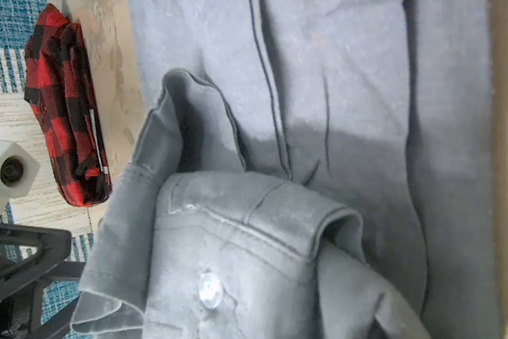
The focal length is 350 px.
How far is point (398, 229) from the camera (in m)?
0.11
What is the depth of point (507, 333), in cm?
10.1
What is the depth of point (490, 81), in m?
0.09
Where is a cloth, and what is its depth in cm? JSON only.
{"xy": [60, 96], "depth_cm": 42.0}
